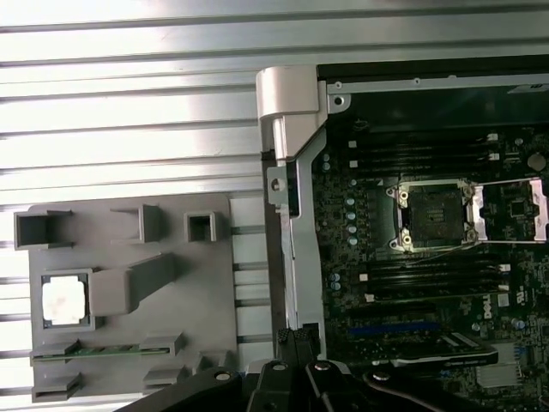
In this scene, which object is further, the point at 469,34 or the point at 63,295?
the point at 469,34

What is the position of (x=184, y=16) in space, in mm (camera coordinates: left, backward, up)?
(99, -382, 218)

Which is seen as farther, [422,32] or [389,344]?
[422,32]

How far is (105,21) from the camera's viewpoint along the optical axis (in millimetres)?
379

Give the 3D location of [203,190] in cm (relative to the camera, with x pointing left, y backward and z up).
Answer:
(7.6, -37.5, 2.0)

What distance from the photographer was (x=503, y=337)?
1.174 ft

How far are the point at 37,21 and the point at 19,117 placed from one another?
11.0cm

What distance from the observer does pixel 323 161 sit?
358mm

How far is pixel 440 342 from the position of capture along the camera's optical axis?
30.9cm

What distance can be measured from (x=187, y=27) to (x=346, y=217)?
276mm

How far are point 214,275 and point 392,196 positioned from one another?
0.680ft

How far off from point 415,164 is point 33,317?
1.441 feet

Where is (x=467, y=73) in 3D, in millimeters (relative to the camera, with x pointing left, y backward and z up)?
(-122, -211, 85)

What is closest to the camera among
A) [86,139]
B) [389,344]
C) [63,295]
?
[389,344]

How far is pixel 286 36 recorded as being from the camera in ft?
1.26

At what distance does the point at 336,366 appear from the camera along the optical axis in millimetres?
113

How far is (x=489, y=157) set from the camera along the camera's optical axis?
0.35m

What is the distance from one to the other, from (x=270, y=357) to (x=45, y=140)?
1.132ft

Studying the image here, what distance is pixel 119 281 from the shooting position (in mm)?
228

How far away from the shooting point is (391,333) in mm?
338

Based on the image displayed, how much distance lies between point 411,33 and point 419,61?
0.714 feet

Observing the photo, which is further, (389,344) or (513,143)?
(513,143)

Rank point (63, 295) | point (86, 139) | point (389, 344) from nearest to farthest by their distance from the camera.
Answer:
point (389, 344), point (63, 295), point (86, 139)
